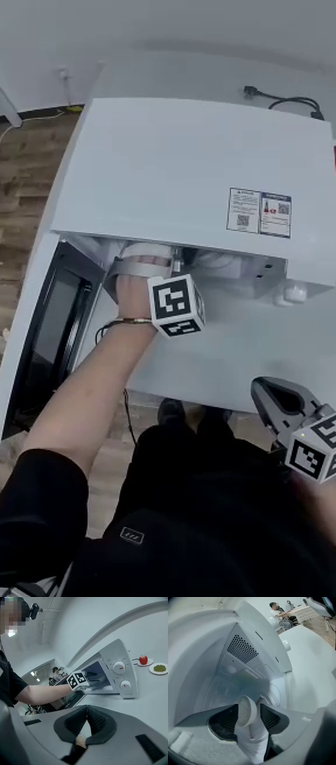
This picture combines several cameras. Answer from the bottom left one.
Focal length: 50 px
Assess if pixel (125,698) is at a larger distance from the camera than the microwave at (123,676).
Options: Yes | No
Yes
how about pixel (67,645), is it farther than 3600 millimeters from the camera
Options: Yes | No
No
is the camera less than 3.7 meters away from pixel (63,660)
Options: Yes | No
Yes
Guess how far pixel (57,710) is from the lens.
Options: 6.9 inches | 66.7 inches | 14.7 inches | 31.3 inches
14.7 inches
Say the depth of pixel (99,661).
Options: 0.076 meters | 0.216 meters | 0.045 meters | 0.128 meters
0.216 meters
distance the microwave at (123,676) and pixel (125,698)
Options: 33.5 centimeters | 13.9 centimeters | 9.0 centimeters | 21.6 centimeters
13.9 centimeters
